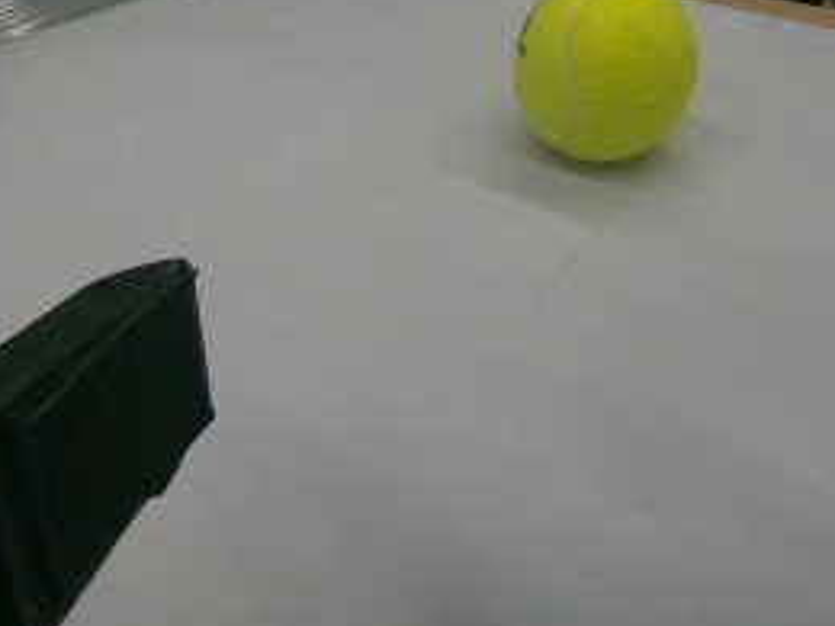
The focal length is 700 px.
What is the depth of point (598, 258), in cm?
22.2
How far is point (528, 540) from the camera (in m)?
0.15
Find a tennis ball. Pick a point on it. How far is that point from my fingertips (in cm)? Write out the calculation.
Where the fingertips would meet: pixel (542, 303), depth: about 11.2 cm
Tennis ball: pixel (605, 72), depth: about 22.3 cm
Ahead = object depth - fingertip depth = 22.3 - 11.2 = 11.1 cm
Right of the fingertips: about 2.9 cm
Down from the fingertips: about -6.7 cm
Total distance = sqrt(ahead^2 + right^2 + down^2) = sqrt(11.1^2 + 2.9^2 + (-6.7)^2) = 13.3 cm
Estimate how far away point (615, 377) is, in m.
0.18
